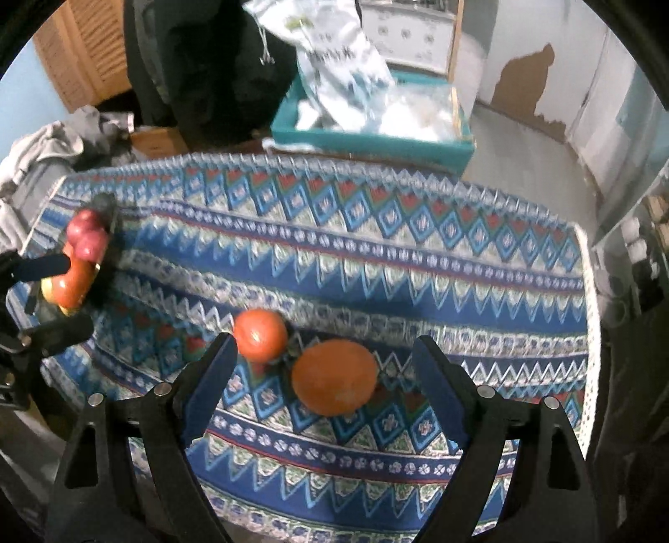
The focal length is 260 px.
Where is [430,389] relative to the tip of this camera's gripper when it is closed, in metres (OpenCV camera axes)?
(0.041, 0.011, -0.041)

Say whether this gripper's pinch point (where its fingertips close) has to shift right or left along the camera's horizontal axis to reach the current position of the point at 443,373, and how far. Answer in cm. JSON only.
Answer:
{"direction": "right", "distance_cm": 4.2}

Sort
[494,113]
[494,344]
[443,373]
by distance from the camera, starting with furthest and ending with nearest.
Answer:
[494,113], [494,344], [443,373]

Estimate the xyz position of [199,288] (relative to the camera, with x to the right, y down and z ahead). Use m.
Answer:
(-0.131, 0.020, 0.250)

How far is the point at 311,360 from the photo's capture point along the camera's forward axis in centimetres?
17.6

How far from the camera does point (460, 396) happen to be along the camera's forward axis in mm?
68

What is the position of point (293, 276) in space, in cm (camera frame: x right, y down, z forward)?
(-3.0, 0.6, 25.9)

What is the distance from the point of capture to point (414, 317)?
23.4 centimetres

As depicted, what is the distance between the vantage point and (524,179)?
2.542 ft

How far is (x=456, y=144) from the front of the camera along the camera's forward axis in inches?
13.56

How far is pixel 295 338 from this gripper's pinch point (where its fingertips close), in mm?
110

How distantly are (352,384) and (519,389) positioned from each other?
18.1cm

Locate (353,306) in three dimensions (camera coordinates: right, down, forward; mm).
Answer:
(29, 35, 243)

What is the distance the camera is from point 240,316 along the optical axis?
0.205 m

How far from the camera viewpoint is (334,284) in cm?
25.4

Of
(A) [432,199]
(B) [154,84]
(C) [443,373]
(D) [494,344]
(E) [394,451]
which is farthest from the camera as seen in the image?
(B) [154,84]

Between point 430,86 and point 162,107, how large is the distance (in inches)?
25.06

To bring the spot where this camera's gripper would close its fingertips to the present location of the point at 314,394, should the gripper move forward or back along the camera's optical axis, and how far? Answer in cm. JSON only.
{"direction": "forward", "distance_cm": 3.3}

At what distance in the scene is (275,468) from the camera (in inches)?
6.58

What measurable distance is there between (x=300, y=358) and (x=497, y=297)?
21.1 centimetres

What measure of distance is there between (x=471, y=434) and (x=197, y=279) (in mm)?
270

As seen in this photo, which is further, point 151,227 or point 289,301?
point 151,227

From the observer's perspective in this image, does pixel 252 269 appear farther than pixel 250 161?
No

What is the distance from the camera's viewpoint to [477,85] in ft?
2.092

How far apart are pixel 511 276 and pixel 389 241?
151mm

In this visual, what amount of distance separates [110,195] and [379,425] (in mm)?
456
